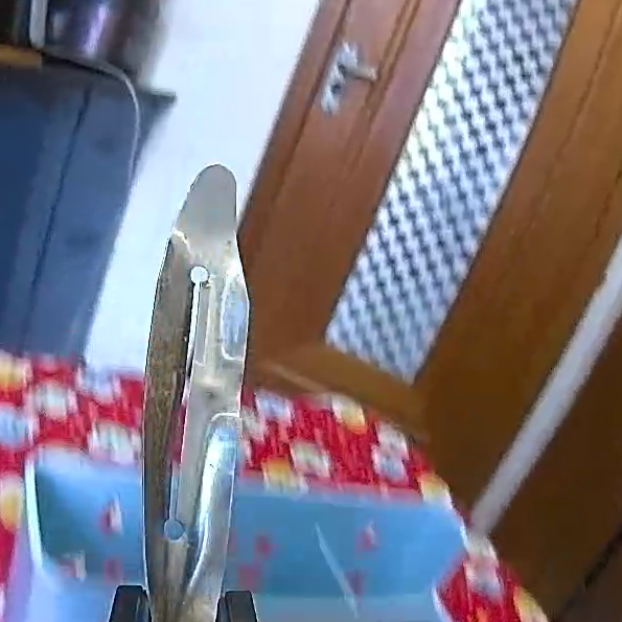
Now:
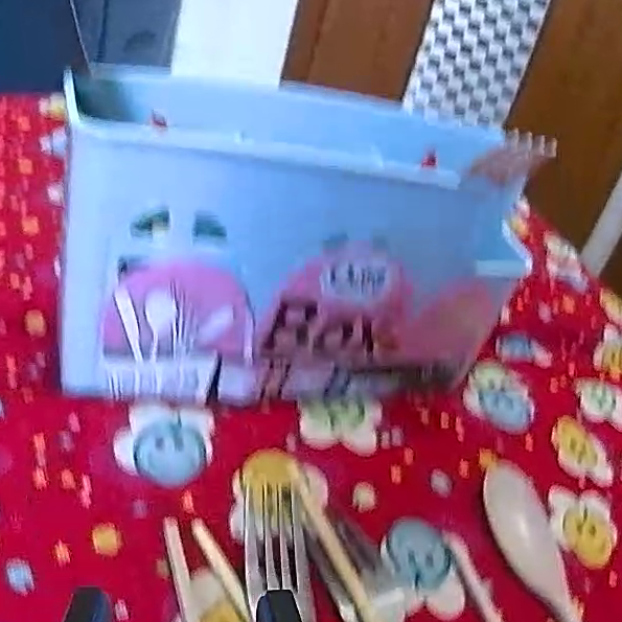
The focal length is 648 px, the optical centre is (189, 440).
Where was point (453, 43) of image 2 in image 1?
[384, 271]
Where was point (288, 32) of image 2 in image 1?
hidden
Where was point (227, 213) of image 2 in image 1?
out of view
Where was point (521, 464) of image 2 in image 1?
out of view
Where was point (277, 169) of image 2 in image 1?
hidden
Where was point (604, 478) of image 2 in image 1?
out of view
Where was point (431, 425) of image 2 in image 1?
out of view
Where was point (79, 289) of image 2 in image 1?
out of view
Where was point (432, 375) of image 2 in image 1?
out of view
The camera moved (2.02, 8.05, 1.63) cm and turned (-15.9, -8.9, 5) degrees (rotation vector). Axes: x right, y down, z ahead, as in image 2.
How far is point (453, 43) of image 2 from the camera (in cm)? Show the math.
Same point in image 1: (384, 271)
Lens distortion: too large to triangulate
Depth: about 120.0 cm
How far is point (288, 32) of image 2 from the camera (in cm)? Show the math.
Same point in image 1: hidden, so can't triangulate
Depth: about 131.6 cm
